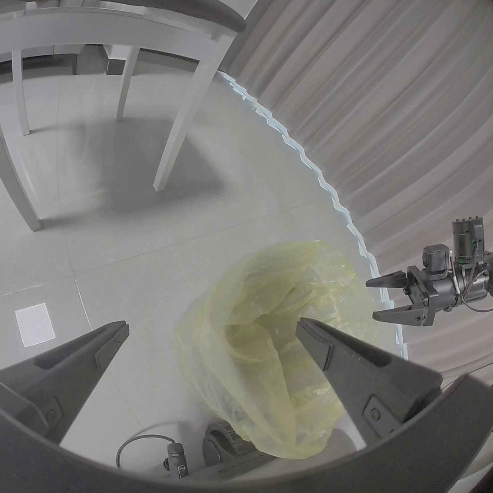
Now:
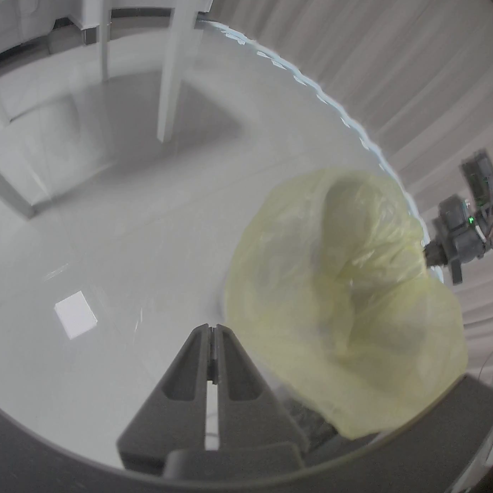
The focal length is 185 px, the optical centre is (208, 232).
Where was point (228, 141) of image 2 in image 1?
[210, 197]
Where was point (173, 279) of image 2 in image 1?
[146, 305]
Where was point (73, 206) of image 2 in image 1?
[74, 230]
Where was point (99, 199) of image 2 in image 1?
[97, 229]
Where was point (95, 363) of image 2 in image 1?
hidden
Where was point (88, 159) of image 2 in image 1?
[93, 192]
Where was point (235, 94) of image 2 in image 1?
[225, 153]
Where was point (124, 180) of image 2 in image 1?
[120, 217]
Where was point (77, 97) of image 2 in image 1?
[91, 129]
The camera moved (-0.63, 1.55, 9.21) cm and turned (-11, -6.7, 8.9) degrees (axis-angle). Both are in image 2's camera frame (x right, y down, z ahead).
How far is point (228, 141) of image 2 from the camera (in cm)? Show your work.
Match in image 1: (210, 197)
Lens distortion: too large to triangulate
Depth by eye ≈ 45.9 cm
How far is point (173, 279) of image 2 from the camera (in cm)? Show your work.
Match in image 1: (146, 305)
Lens distortion: too large to triangulate
Depth by eye ≈ 30.2 cm
